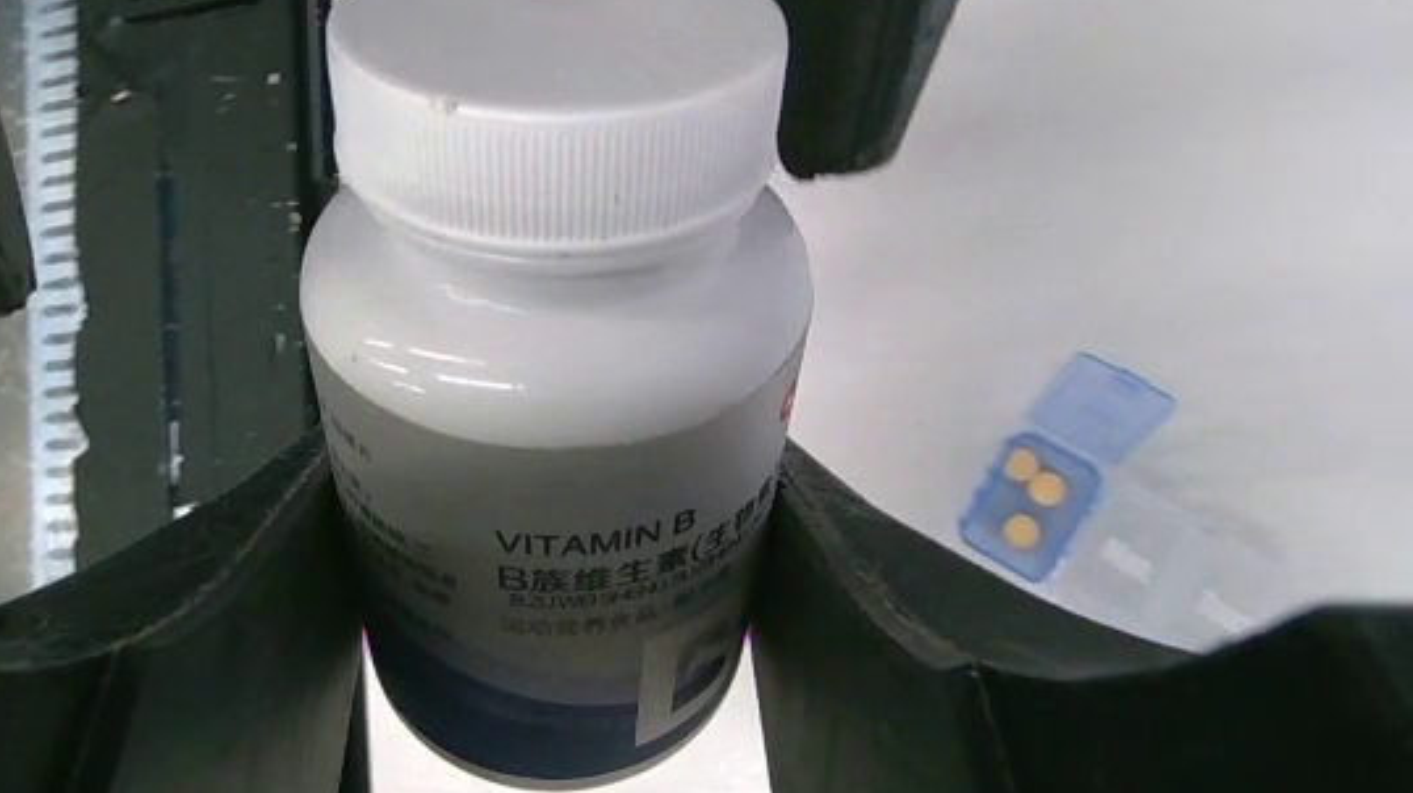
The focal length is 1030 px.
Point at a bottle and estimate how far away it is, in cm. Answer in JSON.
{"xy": [560, 347], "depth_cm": 8.4}
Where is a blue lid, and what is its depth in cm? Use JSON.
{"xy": [1104, 403], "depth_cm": 27.7}
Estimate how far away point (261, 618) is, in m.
0.096
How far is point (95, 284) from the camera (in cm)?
41.8
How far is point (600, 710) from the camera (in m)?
0.108
